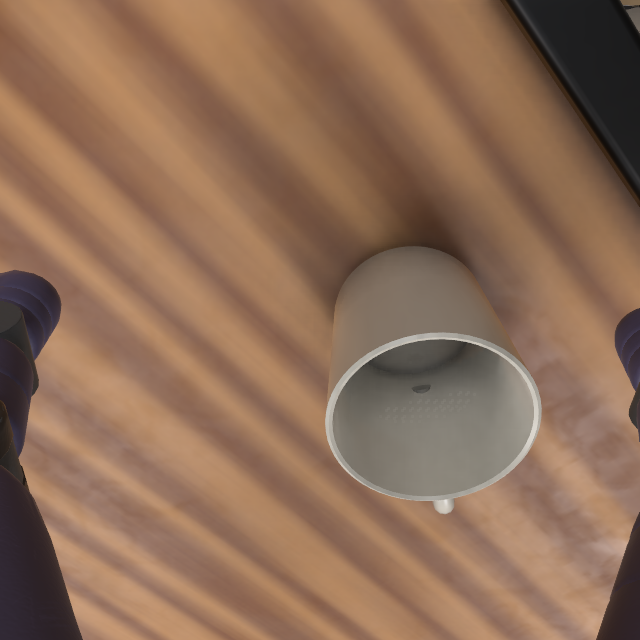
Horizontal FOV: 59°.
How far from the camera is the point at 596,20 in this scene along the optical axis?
9.31 inches

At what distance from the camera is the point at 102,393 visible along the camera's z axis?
0.36 m

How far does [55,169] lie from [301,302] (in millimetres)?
147

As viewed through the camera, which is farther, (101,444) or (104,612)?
(104,612)

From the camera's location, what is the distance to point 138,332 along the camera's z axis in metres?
0.34

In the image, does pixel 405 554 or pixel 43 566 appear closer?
pixel 43 566

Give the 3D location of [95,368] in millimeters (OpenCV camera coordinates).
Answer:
(-140, 30, 353)

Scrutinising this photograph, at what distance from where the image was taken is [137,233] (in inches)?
12.14

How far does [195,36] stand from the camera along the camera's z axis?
0.26 metres

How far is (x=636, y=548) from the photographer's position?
2.98 inches

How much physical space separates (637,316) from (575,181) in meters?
0.18

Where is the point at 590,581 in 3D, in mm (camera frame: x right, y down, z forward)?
(208, 201, 436)

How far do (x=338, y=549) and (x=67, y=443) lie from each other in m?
0.21

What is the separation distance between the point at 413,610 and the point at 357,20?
0.43 m

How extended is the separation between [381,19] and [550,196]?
12.1 cm

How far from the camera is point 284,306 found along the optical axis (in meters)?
0.33

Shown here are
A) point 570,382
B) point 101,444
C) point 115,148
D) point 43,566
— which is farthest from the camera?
point 101,444

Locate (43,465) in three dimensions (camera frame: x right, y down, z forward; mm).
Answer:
(-192, 101, 395)

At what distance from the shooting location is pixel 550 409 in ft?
1.17

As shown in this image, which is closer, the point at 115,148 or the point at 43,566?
the point at 43,566

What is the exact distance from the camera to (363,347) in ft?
0.75

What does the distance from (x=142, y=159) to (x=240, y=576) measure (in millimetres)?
325

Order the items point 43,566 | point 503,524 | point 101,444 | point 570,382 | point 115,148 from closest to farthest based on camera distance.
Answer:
point 43,566
point 115,148
point 570,382
point 101,444
point 503,524
